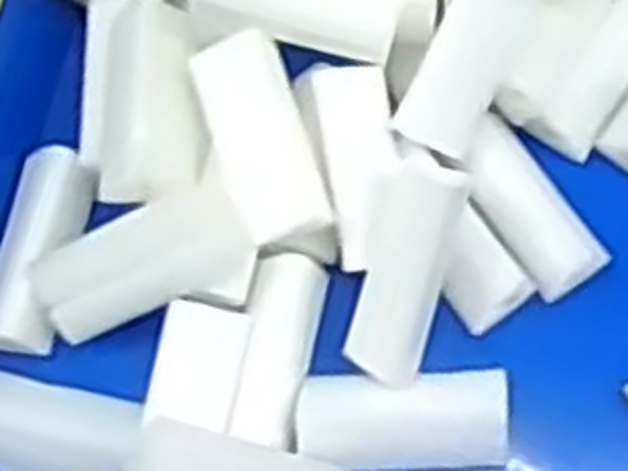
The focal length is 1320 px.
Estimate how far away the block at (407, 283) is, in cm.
29.2
